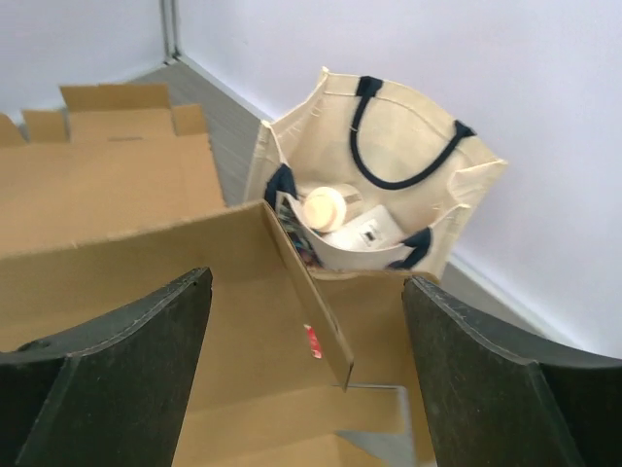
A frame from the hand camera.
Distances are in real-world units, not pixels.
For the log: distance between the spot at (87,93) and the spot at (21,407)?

Just about 75.8 centimeters.

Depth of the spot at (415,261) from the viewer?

Maybe 41.1 centimeters.

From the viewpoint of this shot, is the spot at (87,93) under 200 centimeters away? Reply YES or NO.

YES.

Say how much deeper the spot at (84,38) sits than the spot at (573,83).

Close to 26.2 centimeters.

